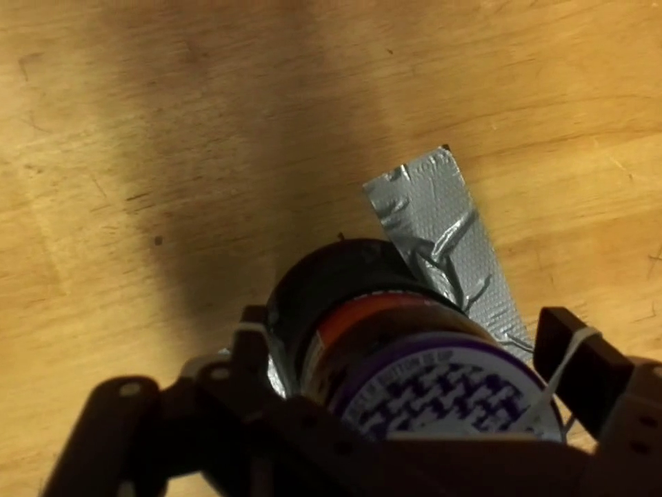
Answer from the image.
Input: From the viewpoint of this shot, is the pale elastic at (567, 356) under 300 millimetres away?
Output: Yes.
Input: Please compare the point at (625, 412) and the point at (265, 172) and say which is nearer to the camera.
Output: The point at (625, 412).
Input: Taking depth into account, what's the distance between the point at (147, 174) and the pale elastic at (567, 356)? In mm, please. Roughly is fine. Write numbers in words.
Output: One hundred ninety-six millimetres.
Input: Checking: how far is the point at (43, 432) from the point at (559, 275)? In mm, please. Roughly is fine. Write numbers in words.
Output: Two hundred eighty-three millimetres.
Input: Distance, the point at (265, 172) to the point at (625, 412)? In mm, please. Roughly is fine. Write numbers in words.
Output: One hundred eighty-nine millimetres.
